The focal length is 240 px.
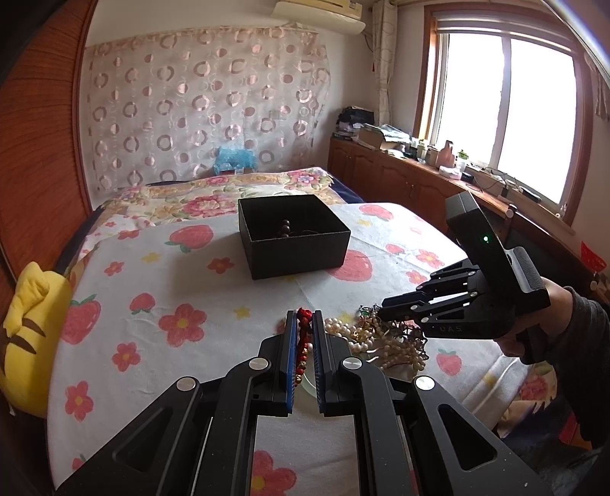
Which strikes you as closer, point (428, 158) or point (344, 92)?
point (428, 158)

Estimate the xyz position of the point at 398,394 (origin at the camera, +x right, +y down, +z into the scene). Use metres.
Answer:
(0.032, 0.046, 0.065)

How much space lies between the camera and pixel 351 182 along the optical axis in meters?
2.075

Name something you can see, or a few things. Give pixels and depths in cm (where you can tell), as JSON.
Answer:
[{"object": "wooden cabinet", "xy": [400, 183], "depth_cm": 154.5}, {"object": "bed", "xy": [214, 198], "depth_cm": 116.5}, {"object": "yellow plush cushion", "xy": [27, 324]}]

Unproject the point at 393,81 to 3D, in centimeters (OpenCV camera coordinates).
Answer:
(85.8, -172.7, 166.4)

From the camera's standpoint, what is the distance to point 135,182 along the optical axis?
1625mm

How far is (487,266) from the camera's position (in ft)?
0.444

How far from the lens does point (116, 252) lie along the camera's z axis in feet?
0.971

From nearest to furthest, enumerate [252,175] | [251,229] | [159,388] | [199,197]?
1. [159,388]
2. [251,229]
3. [199,197]
4. [252,175]

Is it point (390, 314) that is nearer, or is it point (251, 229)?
point (390, 314)

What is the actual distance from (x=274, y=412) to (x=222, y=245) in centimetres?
30.8

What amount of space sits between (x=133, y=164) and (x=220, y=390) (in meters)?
2.261

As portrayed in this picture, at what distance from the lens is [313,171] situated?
4.960 feet

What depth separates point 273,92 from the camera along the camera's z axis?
5.605ft

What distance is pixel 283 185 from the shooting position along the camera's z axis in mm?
1371

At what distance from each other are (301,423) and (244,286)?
0.560 feet

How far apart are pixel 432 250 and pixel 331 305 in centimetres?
25.5

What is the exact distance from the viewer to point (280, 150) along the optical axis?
2.060 meters
